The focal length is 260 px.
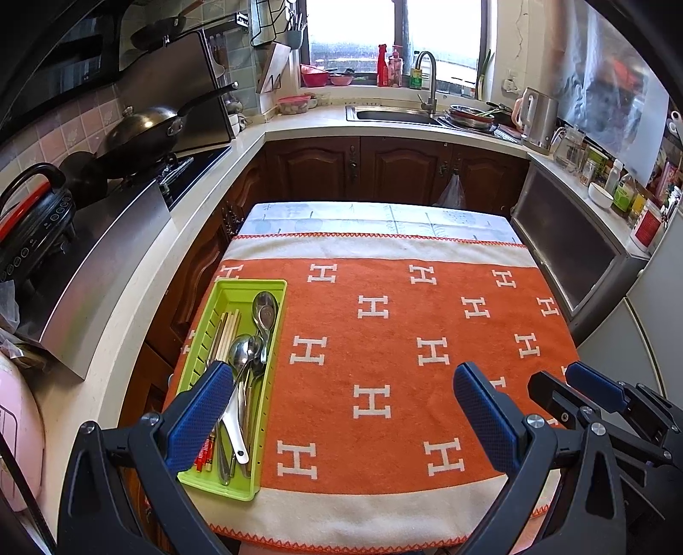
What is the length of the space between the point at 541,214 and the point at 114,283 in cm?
127.1

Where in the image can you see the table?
(384, 252)

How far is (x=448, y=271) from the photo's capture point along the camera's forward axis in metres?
0.449

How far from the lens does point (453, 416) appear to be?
28.3 cm

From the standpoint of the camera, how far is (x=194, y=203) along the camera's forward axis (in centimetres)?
45.8

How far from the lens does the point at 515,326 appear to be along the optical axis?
0.366 m

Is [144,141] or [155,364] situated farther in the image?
[144,141]

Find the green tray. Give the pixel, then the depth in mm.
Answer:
(273,308), 374 mm

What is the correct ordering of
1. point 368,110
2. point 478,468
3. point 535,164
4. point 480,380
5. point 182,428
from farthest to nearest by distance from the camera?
1. point 368,110
2. point 535,164
3. point 478,468
4. point 480,380
5. point 182,428

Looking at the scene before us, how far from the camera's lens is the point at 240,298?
1.313 feet

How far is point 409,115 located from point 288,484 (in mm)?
1392

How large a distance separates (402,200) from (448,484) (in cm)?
100.5

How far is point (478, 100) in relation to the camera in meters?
1.052

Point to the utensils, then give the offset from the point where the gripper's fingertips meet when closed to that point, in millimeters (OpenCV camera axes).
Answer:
[246,354], offset (-124, 51, 195)

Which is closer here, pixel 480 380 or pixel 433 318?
pixel 480 380

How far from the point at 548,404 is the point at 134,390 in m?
0.457

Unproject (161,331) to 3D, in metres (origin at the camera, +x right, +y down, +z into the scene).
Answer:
(-0.297, 0.068, 0.362)

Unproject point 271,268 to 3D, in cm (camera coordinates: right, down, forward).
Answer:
(-12.2, -3.8, 45.9)

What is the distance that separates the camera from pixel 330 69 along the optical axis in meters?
1.059

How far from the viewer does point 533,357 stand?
1.064ft
